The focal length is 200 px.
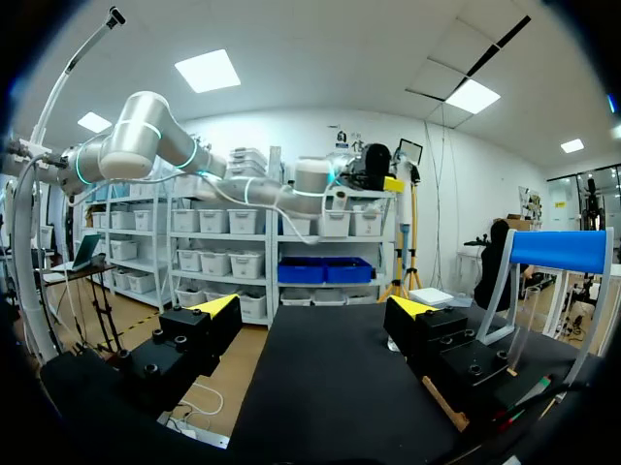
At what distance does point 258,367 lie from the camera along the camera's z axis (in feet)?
1.045

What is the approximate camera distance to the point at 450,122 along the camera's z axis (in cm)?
228.7

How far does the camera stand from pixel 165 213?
204.2cm

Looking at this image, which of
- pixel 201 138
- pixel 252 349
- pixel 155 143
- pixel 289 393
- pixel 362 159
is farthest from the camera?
pixel 201 138

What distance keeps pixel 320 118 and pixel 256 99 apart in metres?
0.869

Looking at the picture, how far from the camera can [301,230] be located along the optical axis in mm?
1872

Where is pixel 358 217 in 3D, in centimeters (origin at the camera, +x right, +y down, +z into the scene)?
(39.7, -7.7, 182.0)

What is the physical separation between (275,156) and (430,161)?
2.065m

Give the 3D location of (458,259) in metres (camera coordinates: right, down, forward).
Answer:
(1.948, 0.450, 2.248)

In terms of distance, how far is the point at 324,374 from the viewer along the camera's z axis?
308mm

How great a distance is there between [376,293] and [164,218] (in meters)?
2.718

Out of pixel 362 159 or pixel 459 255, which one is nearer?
pixel 362 159

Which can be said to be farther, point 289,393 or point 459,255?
point 459,255

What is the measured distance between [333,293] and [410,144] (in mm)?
1627

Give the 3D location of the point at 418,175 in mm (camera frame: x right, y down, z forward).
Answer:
(1063, -512, 1856)

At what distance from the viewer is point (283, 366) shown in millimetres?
330

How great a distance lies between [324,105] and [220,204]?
1832 mm

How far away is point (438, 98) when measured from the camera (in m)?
1.824

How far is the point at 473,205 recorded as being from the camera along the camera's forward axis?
2408 millimetres

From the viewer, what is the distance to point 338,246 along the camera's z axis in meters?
2.378

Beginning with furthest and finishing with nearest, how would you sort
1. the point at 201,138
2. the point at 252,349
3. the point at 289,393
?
1. the point at 201,138
2. the point at 252,349
3. the point at 289,393

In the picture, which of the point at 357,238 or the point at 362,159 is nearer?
the point at 362,159

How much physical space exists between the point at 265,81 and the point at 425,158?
225.2cm
